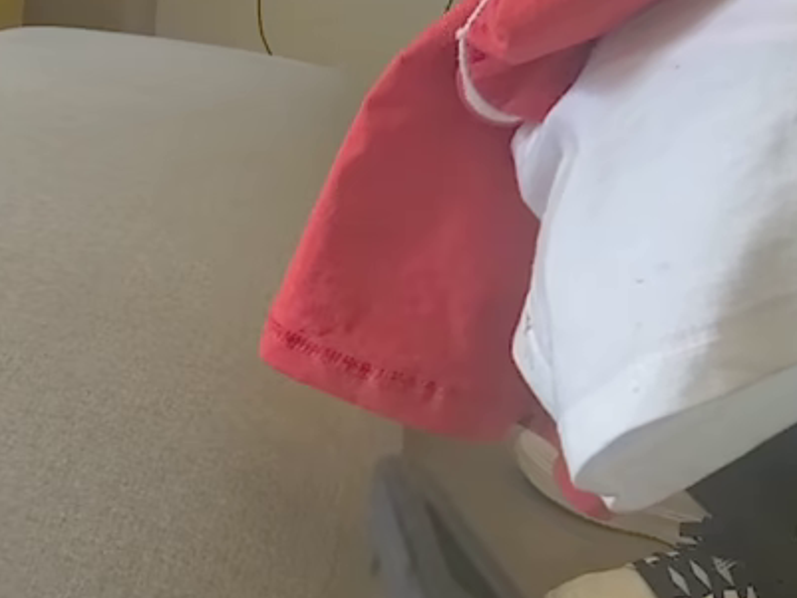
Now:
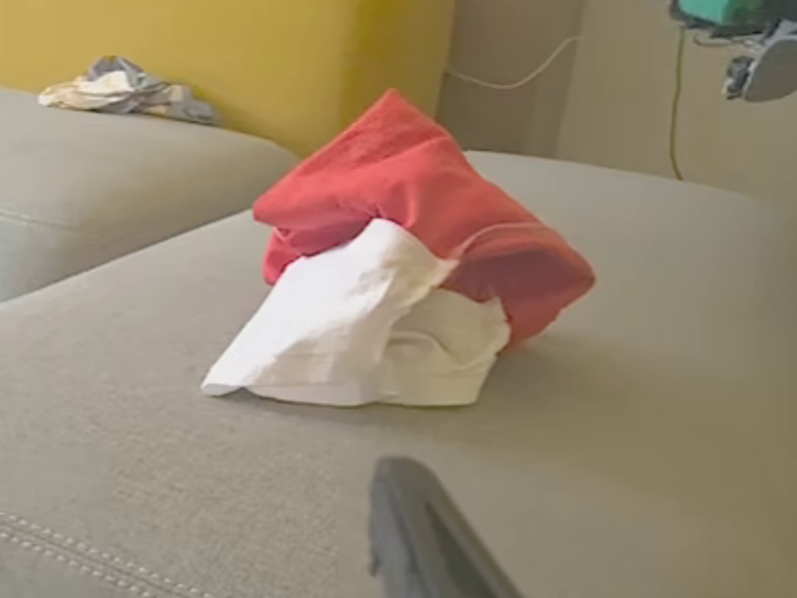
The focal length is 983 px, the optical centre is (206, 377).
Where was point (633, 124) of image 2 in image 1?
out of view
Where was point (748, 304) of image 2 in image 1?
[310, 169]
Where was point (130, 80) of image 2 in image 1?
out of view
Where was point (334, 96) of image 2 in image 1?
out of view
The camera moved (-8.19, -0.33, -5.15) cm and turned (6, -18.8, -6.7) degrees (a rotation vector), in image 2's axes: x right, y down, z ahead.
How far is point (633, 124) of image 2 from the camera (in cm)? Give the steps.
Same point in image 1: out of view, so can't triangulate
Depth by eye ≈ 170.2 cm
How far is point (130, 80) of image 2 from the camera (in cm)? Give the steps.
Same point in image 1: out of view, so can't triangulate
Depth by eye ≈ 132.0 cm
